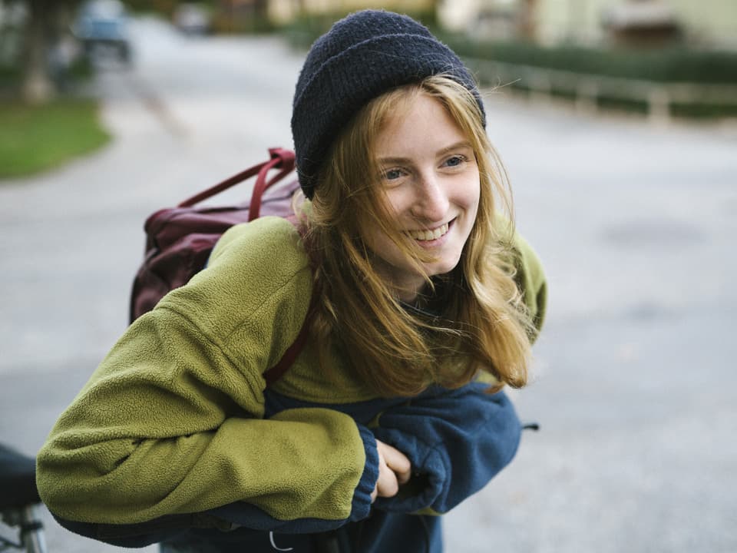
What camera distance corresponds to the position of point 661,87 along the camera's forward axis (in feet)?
50.0

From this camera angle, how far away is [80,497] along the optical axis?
4.36ft

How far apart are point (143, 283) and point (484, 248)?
74 cm

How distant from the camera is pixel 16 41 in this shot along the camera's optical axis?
30.4 meters

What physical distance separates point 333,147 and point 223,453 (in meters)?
0.56

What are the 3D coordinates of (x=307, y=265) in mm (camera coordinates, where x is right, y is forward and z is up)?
(-112, 1489, 20)

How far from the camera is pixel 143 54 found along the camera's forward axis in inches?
1431

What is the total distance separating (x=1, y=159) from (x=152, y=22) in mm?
58418

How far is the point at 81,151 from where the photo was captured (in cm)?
1172

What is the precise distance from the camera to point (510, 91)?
2005 centimetres

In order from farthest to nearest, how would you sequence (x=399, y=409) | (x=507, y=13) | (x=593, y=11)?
(x=507, y=13)
(x=593, y=11)
(x=399, y=409)

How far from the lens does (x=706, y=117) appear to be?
14.4 metres

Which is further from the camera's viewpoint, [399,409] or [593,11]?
[593,11]

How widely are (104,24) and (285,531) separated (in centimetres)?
3389

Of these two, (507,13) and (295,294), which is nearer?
(295,294)

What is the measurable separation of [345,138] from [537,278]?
0.66 m

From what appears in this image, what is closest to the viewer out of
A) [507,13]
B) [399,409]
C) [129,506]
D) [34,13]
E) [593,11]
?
[129,506]

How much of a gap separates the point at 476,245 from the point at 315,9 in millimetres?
49133

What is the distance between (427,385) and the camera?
159 centimetres

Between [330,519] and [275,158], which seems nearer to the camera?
[330,519]

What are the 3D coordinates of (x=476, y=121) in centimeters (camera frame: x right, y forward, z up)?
(20, 147, 28)

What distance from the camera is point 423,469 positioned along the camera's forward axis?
1552mm

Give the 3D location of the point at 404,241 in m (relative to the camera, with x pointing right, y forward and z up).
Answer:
(0.07, 1.46, 0.06)
